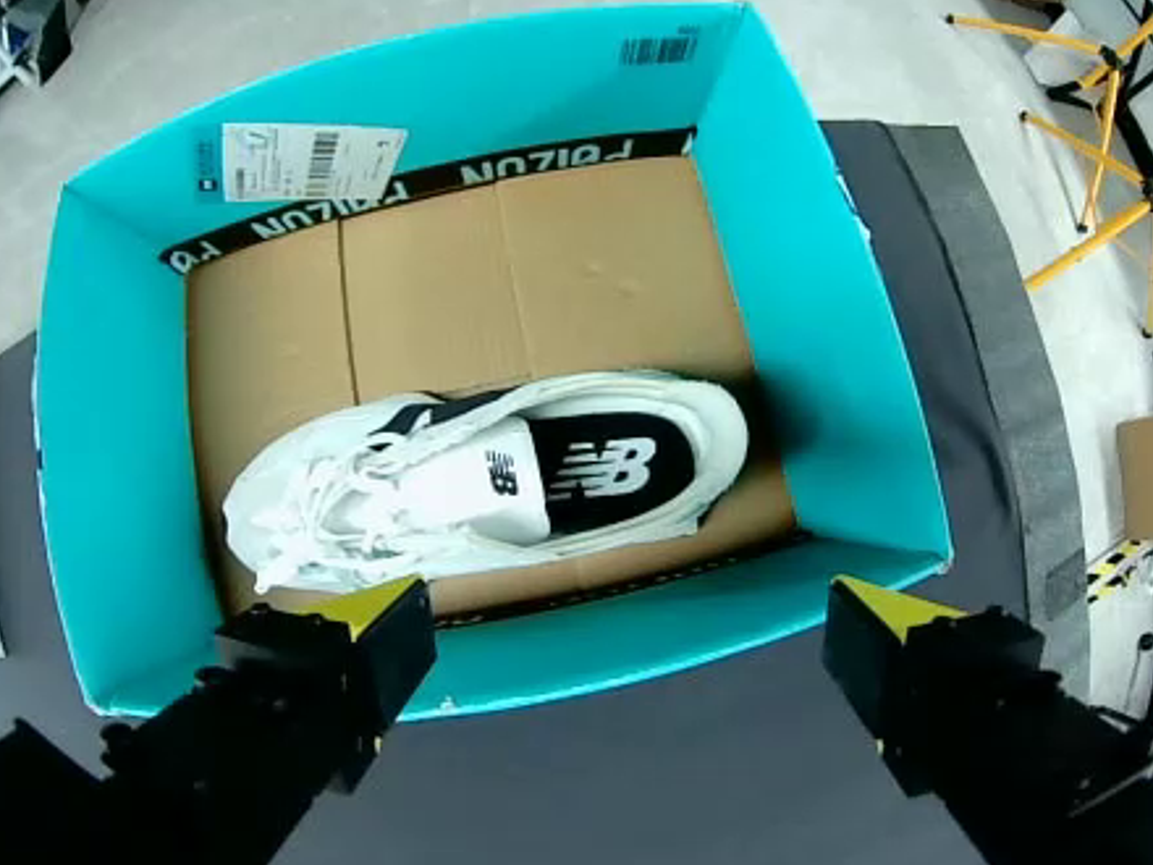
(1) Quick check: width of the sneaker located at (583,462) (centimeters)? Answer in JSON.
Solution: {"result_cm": 7.6}
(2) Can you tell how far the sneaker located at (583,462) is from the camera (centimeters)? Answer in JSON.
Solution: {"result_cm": 27.9}
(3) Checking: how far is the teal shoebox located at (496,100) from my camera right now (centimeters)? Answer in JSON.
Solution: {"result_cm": 26.7}
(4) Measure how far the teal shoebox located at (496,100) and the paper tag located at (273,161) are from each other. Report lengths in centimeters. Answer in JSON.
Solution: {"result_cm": 13.5}
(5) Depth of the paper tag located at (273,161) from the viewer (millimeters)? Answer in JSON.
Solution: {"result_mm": 247}
